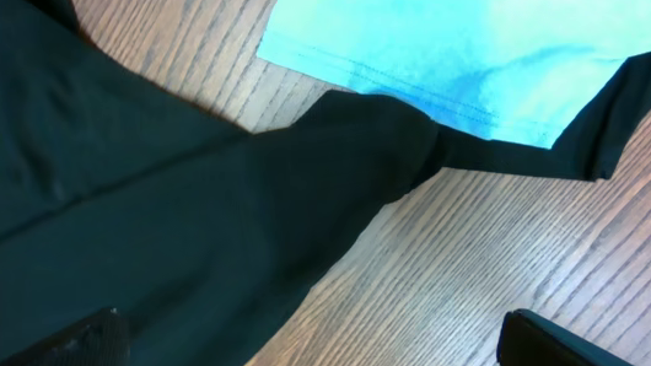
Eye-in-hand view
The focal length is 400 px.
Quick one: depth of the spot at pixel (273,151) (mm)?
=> 245 millimeters
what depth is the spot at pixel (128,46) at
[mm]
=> 241 millimeters
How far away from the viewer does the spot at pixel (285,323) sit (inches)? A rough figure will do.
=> 11 inches
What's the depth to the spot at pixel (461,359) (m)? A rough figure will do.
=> 0.27 meters
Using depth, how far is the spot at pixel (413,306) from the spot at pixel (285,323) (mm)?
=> 87 millimeters
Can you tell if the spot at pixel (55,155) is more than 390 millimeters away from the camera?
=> no
